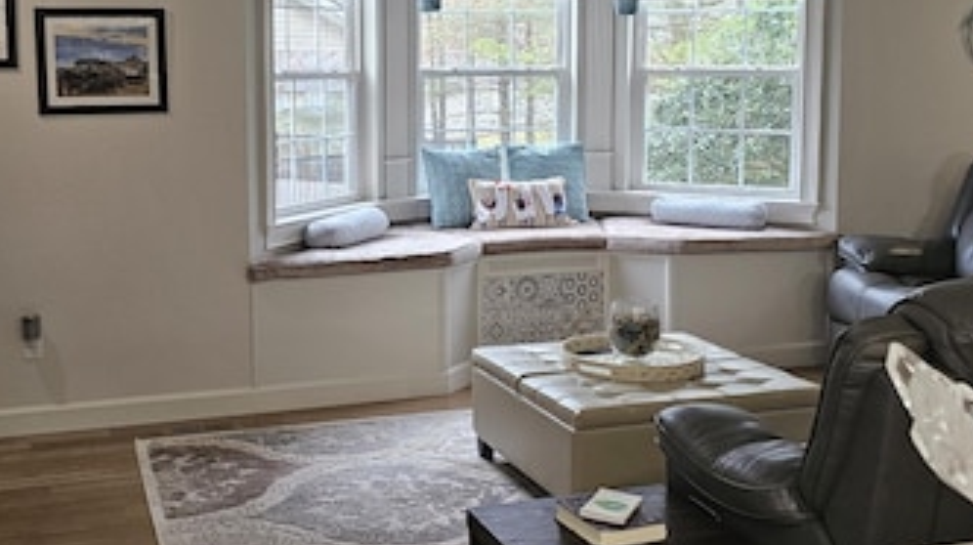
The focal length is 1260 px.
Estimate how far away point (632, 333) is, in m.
4.145
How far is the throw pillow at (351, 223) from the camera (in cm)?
558.2
